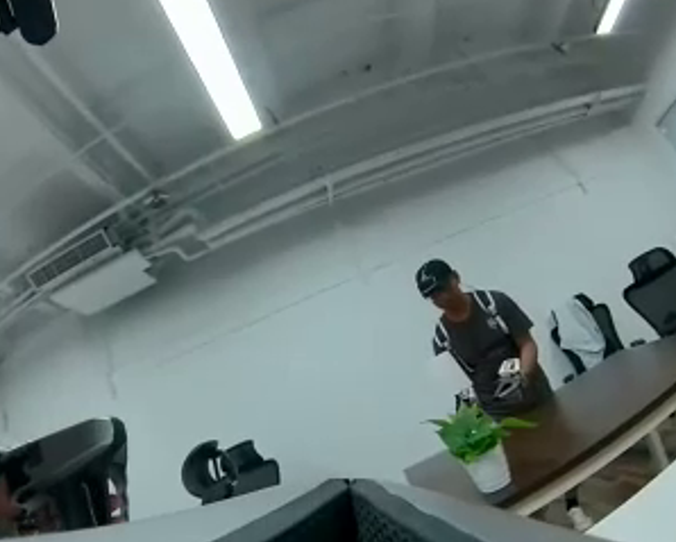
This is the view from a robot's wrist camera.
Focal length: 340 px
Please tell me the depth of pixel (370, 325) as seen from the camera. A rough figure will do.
About 3.02 metres
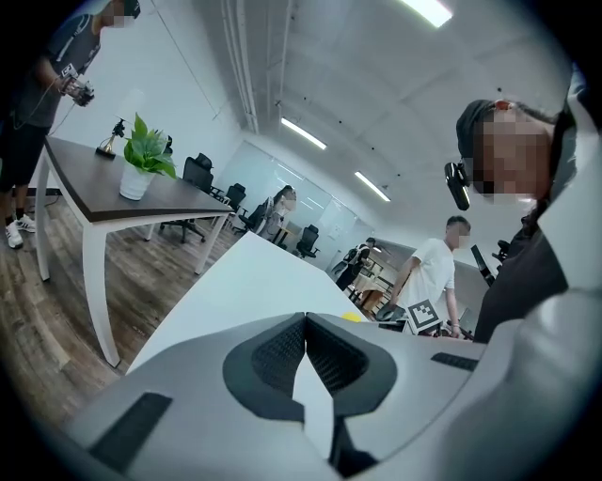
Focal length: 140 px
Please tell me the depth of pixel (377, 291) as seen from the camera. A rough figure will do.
About 3.48 metres
